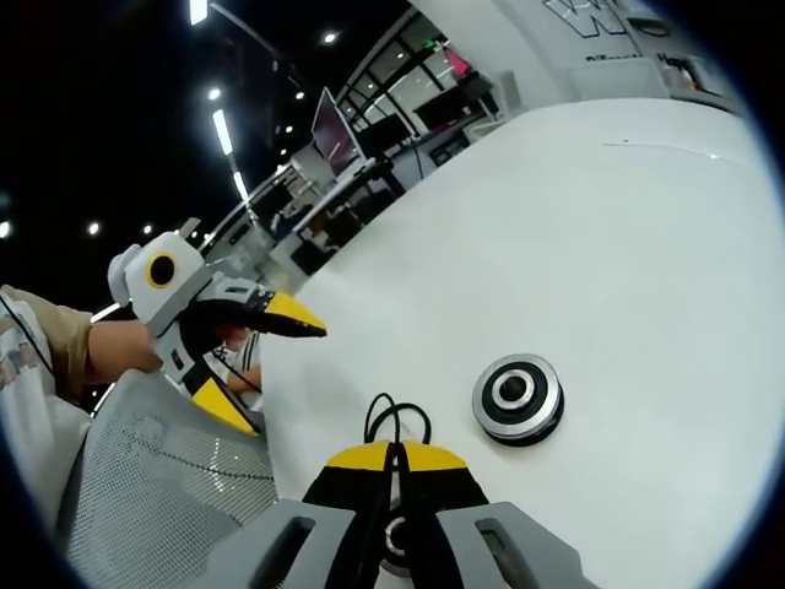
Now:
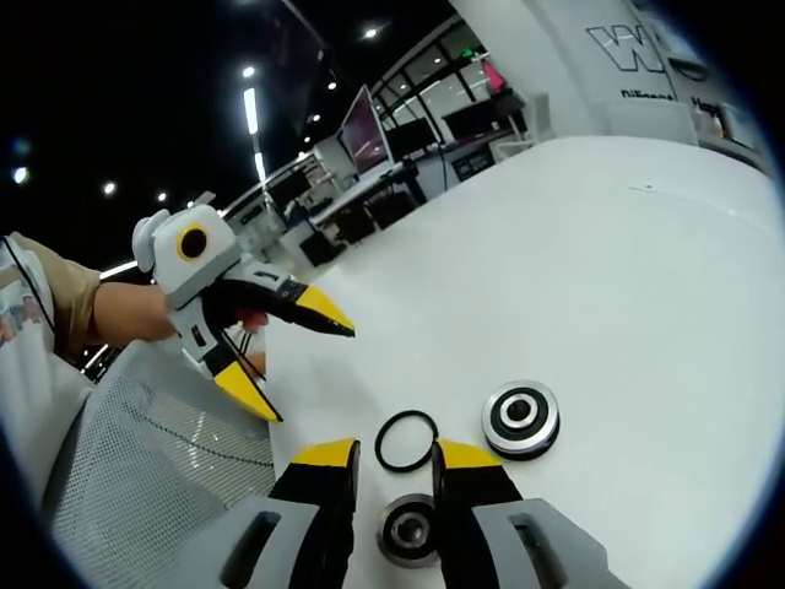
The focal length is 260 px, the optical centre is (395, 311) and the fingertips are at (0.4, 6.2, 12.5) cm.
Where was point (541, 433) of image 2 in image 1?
[542, 412]
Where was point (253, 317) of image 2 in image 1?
[233, 333]
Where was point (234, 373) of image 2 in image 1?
[210, 390]
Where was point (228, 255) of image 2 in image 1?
[198, 277]
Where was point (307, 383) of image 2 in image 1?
[296, 391]
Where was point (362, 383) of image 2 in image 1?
[350, 382]
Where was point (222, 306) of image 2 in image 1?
[199, 327]
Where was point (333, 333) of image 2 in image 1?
[305, 335]
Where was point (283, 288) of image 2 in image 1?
[252, 299]
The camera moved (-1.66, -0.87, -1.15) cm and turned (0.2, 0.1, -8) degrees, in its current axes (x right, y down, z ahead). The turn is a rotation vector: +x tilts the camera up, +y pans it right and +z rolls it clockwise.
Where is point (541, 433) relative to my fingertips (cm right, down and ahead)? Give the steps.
In image 1: (542, 412)
Lens distortion: too large to triangulate
Depth ~ 10.2 cm
Right of the camera ~ 7.1 cm
Down from the camera ~ 5.9 cm
From the fingertips = (right, down, depth) - fingertips = (7.1, 5.9, 10.2) - (0.4, 6.2, 12.5) = (6.7, -0.3, -2.3) cm
Between the fingers? no
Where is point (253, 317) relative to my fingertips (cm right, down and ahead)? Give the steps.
In image 1: (233, 333)
Lens distortion: too large to triangulate
Depth ~ 21.8 cm
Right of the camera ~ -13.3 cm
Down from the camera ~ 0.5 cm
From the fingertips = (right, down, depth) - fingertips = (-13.3, 0.5, 21.8) - (0.4, 6.2, 12.5) = (-13.7, -5.7, 9.3) cm
Between the fingers? no
